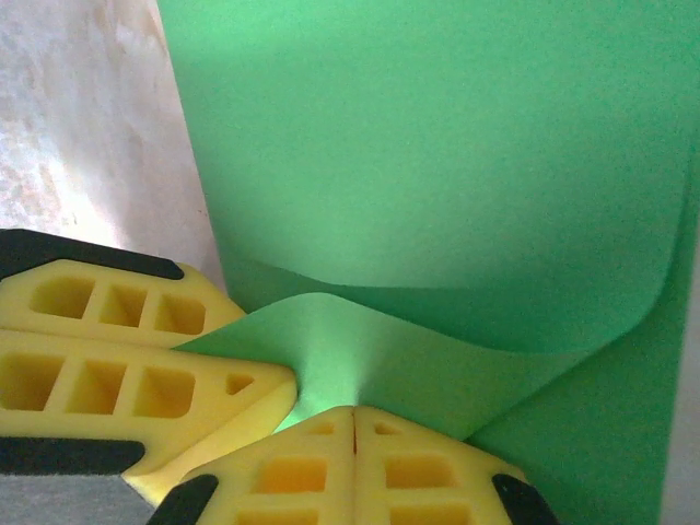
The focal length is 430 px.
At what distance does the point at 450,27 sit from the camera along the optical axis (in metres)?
0.056

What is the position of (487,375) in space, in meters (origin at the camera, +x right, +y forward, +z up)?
(0.021, 0.066, -0.017)

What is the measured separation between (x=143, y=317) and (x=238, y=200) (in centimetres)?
3.4

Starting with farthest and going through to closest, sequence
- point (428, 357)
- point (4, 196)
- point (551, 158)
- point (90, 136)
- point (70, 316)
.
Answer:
point (4, 196)
point (90, 136)
point (70, 316)
point (428, 357)
point (551, 158)

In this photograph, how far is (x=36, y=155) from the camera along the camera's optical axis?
0.748 feet

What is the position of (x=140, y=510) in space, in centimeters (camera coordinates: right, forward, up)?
(-4.0, 8.0, -4.6)

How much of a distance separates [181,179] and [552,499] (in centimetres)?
11.4

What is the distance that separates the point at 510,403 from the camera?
2.54 inches

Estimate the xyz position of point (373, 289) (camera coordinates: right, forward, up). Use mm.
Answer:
(4, 79, -4)

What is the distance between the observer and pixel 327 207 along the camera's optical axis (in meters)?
0.082

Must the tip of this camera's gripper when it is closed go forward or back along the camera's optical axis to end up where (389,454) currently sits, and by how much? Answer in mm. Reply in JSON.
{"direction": "back", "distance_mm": 23}

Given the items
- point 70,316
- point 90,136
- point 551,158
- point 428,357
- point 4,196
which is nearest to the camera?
point 551,158

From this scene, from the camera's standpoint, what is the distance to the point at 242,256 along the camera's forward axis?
0.356 ft

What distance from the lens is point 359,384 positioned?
8.8 cm

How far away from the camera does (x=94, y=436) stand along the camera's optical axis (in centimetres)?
7.3

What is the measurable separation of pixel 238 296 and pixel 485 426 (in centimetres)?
7.2

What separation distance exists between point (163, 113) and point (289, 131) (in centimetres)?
5.5

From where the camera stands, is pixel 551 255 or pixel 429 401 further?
pixel 429 401

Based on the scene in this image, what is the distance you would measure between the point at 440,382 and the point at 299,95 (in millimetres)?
57

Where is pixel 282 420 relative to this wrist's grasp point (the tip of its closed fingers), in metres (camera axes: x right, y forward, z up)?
(-0.017, 0.009, -0.001)

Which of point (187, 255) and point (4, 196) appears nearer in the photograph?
point (187, 255)

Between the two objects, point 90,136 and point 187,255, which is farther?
point 90,136

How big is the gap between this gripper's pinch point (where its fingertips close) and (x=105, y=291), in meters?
0.062

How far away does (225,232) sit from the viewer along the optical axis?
0.364 ft

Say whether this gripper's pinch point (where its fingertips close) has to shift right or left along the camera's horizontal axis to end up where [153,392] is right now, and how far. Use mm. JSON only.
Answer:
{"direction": "left", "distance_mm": 41}

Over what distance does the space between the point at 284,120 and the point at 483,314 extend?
51 mm

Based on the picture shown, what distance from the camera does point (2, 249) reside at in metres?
0.091
